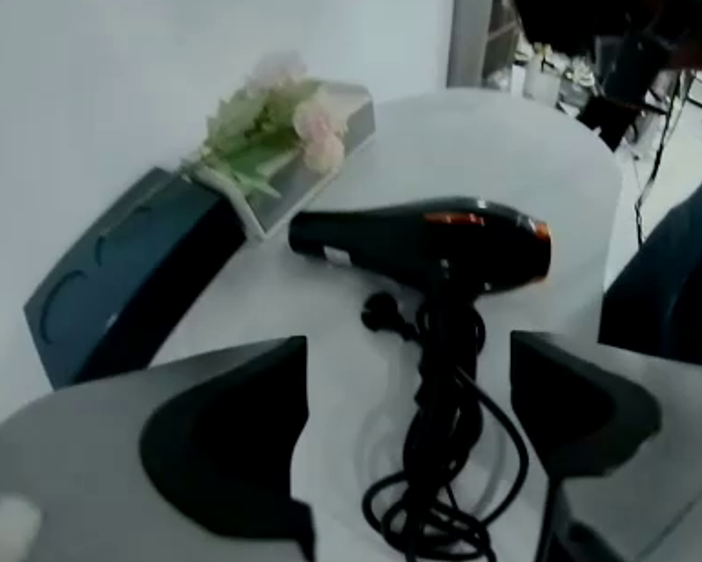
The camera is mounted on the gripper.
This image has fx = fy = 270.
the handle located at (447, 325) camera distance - 20.8 cm
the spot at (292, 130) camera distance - 26.7 cm
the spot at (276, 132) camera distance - 26.8 cm
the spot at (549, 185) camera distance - 32.1 cm
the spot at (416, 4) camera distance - 47.0 cm
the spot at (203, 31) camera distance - 25.5 cm
